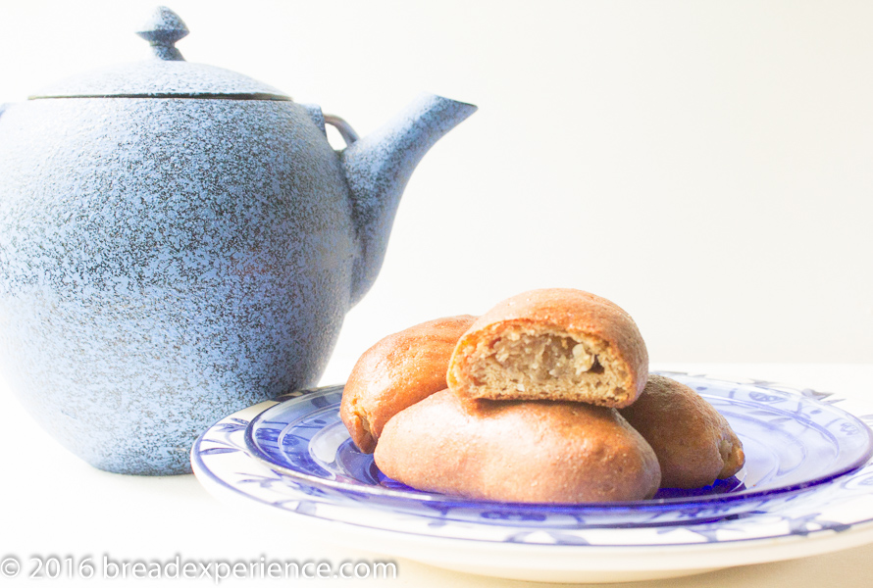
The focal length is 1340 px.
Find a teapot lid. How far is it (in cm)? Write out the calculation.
Position in the image: (162, 73)
Endpoints: (30, 96), (289, 96)
Span in pixels = 289 − 30 = 259 px
True span ≈ 10.0 cm
Depth = focal length × true span / span in pixels = 1340 × 10.0 / 259 = 51.7 cm
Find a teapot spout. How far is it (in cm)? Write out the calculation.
Position in the image: (391, 174)
Endpoints: (352, 304), (429, 94)
Span in pixels = √((429 − 352)² + (304 − 94)²) = 224 px
True span ≈ 9.2 cm
Depth = focal length × true span / span in pixels = 1340 × 9.2 / 224 = 55.0 cm
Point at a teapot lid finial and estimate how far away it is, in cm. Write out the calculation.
Position in the image: (164, 33)
Endpoints: (158, 7), (171, 60)
Span in pixels = √((171 − 158)² + (60 − 7)²) = 55 px
True span ≈ 2.2 cm
Depth = focal length × true span / span in pixels = 1340 × 2.2 / 55 = 53.6 cm
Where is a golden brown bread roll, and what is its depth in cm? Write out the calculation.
Position in the image: (518, 451)
Endpoints: (379, 439), (657, 463)
Span in pixels = √((657 − 379)² + (463 − 439)²) = 279 px
True span ≈ 8.8 cm
Depth = focal length × true span / span in pixels = 1340 × 8.8 / 279 = 42.3 cm
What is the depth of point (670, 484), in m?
0.447
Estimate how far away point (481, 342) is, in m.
0.424
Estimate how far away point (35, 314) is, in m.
0.496
